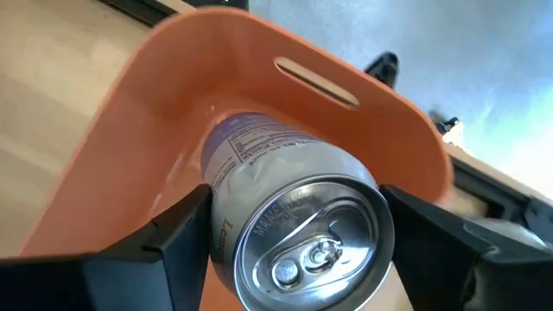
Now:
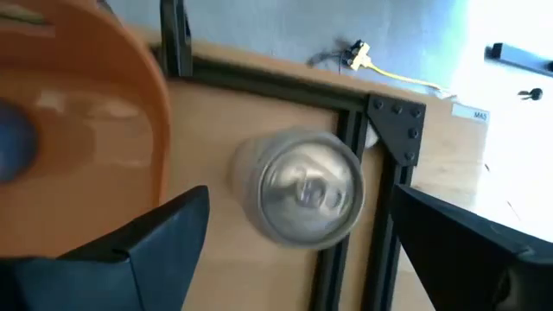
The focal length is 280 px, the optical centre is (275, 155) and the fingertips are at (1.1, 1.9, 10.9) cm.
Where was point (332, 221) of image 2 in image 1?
out of view
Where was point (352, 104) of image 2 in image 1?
[510, 202]
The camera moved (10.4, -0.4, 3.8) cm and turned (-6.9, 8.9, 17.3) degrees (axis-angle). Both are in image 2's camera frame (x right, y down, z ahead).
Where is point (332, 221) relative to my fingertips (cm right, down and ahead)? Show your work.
In image 1: out of view, so can't triangulate
Depth ≈ 13.5 cm
Right of the camera = (x - centre x) × depth / focal length = (332 - 275) × 13.5 / 280 = 2.7 cm
Down from the camera = (y - centre y) × depth / focal length = (221 - 155) × 13.5 / 280 = 3.2 cm
Offset = (right, down, depth) - fingertips = (2.7, 3.2, 13.5) - (1.1, 1.9, 10.9) = (1.6, 1.3, 2.6) cm
Would closing now pinch that exact spot? no
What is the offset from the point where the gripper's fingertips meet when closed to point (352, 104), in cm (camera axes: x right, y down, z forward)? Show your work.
In image 1: (510, 202)
Lens distortion: small
Without the rotation = (510, 202) rotated by (6.9, -8.9, -17.3) degrees = (443, 107)
Parallax in x = 443 - 352 = 91 px
Pixels from centre = 443 - 275 = 168 px
Depth = (focal length × move right - pixels from centre × move ahead) / parallax = (280 × 10.4 - 168 × 3.8) / 91 = (2912 - 638.4) / 91 = 2273.6 / 91 = 25.0 cm
Right of the camera = (x - centre x) × depth / focal length = (352 - 275) × 25.0 / 280 = 6.9 cm
Down from the camera = (y - centre y) × depth / focal length = (104 - 155) × 25.0 / 280 = -4.6 cm
Offset = (right, down, depth) - fingertips = (6.9, -4.6, 25.0) - (1.1, 1.9, 10.9) = (5.8, -6.5, 14.1) cm
Would closing now pinch that exact spot? no
